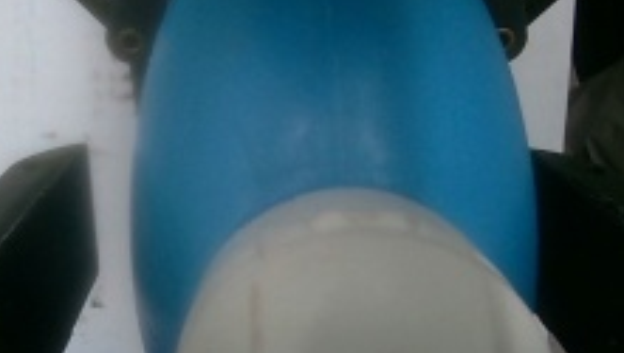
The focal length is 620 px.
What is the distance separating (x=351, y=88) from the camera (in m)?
0.061

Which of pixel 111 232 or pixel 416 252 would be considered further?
pixel 111 232

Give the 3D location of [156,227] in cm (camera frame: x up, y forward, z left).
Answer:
(-0.6, 6.6, 1.7)

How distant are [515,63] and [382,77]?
30.4 cm

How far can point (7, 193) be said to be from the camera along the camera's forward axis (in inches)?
3.18

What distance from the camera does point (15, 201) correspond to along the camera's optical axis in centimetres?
7.8

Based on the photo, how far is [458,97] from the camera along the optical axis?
2.62 inches

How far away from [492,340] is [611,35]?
531 millimetres

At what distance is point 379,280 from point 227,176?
0.072 ft

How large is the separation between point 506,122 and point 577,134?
1.483 ft

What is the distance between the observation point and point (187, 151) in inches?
2.54

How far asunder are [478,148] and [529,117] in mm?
298

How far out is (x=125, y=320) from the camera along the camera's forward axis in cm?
35.5

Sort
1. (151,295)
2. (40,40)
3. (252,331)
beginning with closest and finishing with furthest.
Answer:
(252,331) < (151,295) < (40,40)

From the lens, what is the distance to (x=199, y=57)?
0.066 metres

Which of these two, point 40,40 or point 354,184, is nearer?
point 354,184

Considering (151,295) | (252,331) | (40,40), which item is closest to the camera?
(252,331)

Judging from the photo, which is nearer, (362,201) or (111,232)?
(362,201)

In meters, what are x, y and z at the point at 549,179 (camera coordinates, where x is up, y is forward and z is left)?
(0.000, 0.090, -0.033)

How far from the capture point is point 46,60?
1.119 feet

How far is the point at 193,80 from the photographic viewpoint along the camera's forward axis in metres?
0.066

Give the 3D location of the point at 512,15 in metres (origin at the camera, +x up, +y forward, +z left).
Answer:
(0.024, 0.096, -0.030)

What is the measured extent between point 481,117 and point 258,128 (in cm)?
2.5
